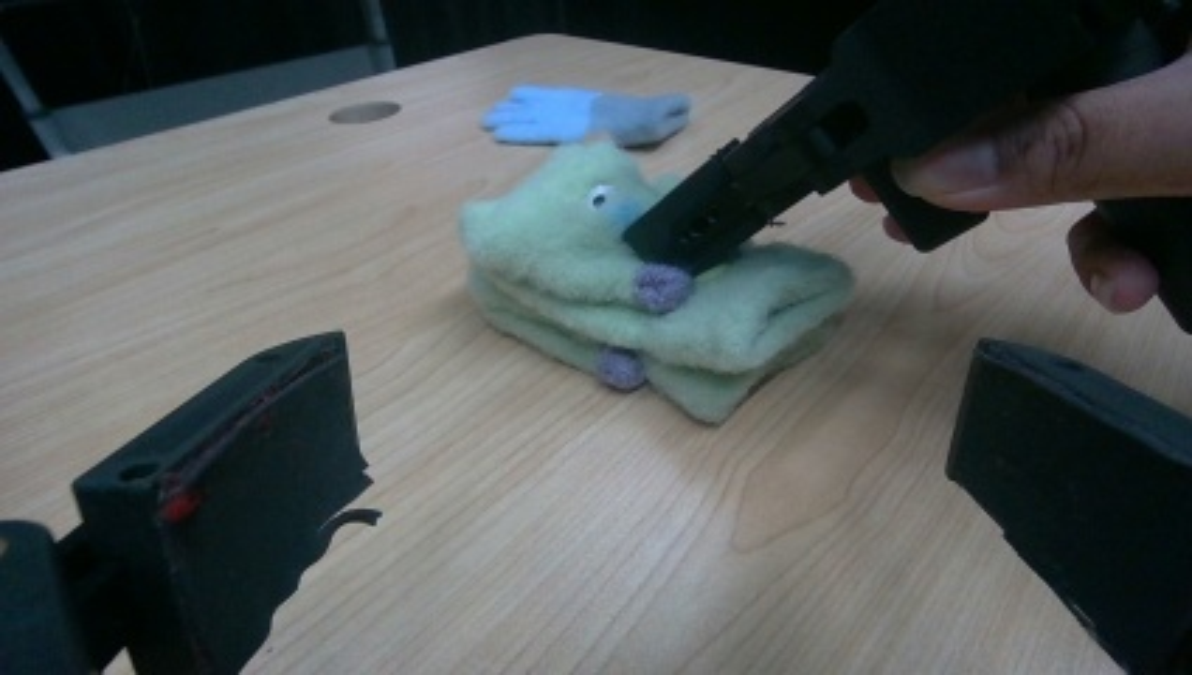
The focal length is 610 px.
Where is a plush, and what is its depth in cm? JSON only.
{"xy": [642, 324], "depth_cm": 17.7}
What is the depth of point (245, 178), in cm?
34.5
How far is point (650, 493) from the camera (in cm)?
15.8
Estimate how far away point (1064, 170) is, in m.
0.12
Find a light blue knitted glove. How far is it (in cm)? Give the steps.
Pixel: (549, 116)
Opposite edges: (487, 113), (687, 117)
Apparent size = sqrt((687 - 487)**2 + (117 - 113)**2) = 200 px
Physical size ~ 13.0 cm
Distance = focal length * physical size / apparent size = 610 * 13.0 / 200 = 39.6 cm
